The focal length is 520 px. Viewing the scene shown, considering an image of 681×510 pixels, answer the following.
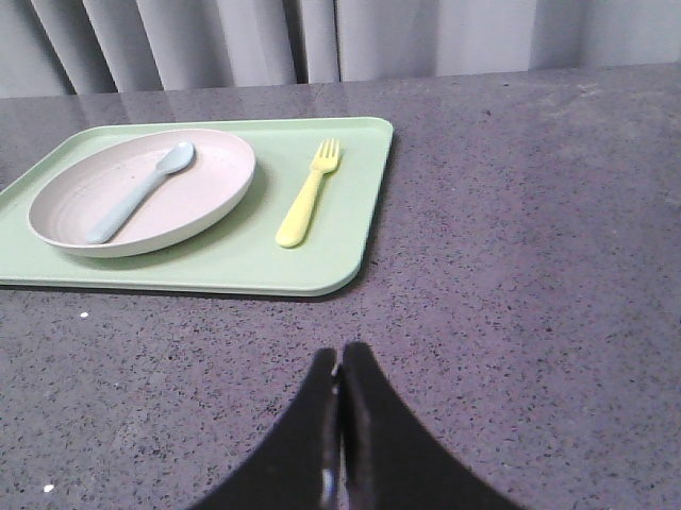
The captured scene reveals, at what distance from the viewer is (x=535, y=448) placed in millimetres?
257

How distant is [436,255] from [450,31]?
36.1 centimetres

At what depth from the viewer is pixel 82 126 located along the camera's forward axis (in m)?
0.659

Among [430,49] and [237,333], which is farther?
[430,49]

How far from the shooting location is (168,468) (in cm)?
27.5

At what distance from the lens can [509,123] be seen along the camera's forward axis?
52.4cm

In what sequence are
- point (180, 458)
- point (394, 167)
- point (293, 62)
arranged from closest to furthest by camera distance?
point (180, 458)
point (394, 167)
point (293, 62)

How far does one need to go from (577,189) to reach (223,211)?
0.283 meters

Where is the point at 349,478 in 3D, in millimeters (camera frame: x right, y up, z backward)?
(2, -36, -81)

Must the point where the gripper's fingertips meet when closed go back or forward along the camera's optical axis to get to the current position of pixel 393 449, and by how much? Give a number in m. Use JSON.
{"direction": "back", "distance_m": 0.043}

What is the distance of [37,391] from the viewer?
0.328m

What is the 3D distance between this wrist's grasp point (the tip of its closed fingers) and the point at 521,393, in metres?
0.197

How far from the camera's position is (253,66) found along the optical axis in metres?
0.700

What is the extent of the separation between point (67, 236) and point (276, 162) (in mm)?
197

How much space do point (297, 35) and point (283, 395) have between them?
0.516 metres

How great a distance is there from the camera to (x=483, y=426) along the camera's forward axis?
0.270 meters

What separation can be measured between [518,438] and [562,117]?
36.4 cm

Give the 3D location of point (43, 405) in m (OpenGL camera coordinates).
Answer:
(-0.178, -0.098, -0.319)

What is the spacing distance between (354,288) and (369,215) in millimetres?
71

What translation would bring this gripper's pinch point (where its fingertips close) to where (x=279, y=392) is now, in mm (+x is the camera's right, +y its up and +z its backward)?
(-36, -55, -186)

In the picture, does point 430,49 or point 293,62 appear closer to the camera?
point 430,49

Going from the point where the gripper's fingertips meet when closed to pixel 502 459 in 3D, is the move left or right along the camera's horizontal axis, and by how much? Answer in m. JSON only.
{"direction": "right", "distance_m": 0.077}

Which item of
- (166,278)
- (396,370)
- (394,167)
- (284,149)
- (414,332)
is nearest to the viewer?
(396,370)

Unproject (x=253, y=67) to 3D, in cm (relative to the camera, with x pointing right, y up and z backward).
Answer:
(-11.1, 23.4, -70.1)

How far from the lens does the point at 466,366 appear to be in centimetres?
30.0

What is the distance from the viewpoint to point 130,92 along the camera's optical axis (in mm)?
737

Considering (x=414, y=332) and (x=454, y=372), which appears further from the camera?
(x=414, y=332)
